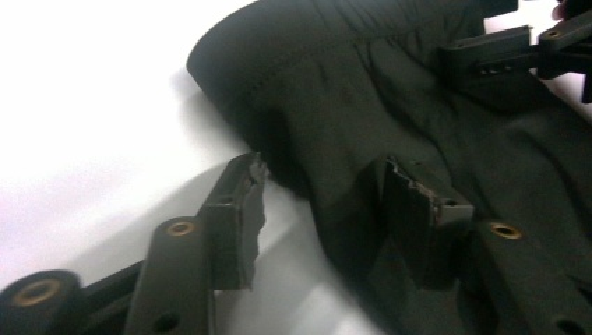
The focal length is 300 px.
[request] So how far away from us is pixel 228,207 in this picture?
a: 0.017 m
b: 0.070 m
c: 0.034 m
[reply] b
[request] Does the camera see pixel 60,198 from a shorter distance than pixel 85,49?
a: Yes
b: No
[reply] a
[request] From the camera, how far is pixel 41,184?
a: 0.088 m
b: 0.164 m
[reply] a
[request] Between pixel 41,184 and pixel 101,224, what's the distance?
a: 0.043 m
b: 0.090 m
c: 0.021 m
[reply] c
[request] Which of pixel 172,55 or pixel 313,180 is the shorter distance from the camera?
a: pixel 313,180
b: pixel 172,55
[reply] a
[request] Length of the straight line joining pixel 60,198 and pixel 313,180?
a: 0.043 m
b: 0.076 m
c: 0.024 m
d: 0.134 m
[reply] b
